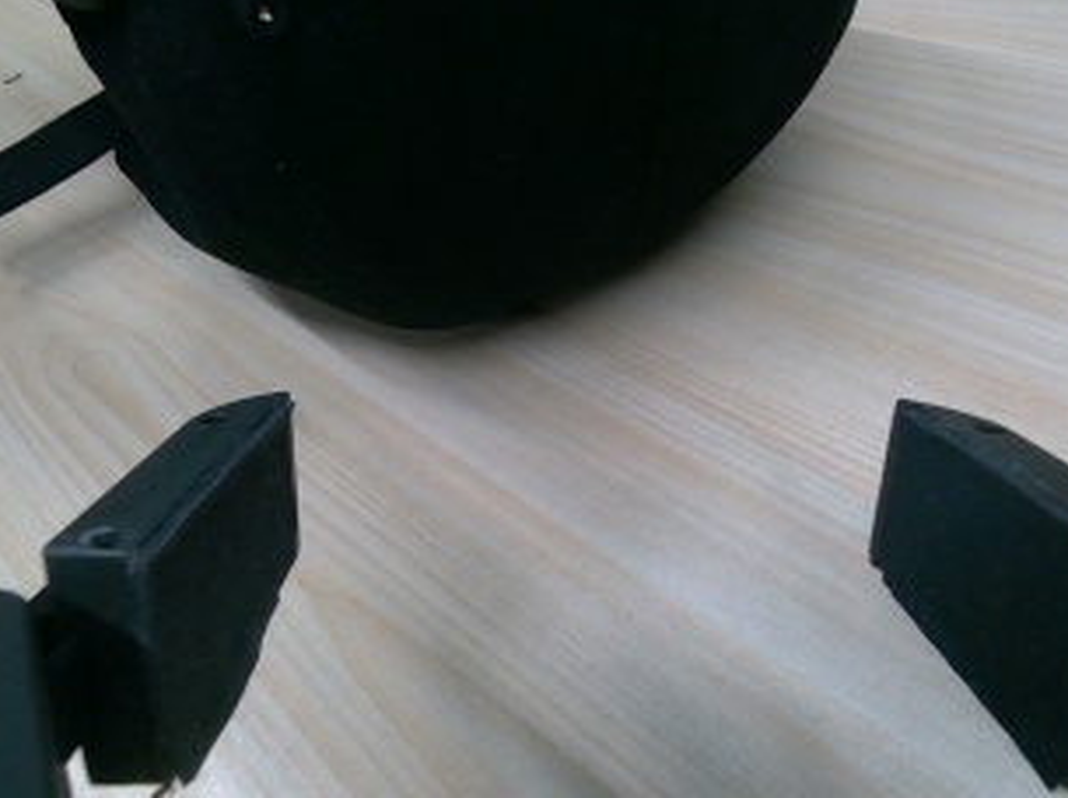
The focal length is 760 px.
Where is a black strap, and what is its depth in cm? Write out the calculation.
Position in the image: (5, 176)
Endpoints: (8, 148), (34, 198)
Size in the image = sqrt((34 - 8)^2 + (198 - 148)^2) = 56 px
Physical size ≈ 1.6 cm
Distance = focal length * physical size / size in the image = 760 * 1.6 / 56 = 21.7 cm
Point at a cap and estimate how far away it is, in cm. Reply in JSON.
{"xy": [470, 117], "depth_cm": 13.3}
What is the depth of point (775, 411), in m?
0.158
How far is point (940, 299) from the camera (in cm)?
17.1
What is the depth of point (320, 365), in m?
0.187
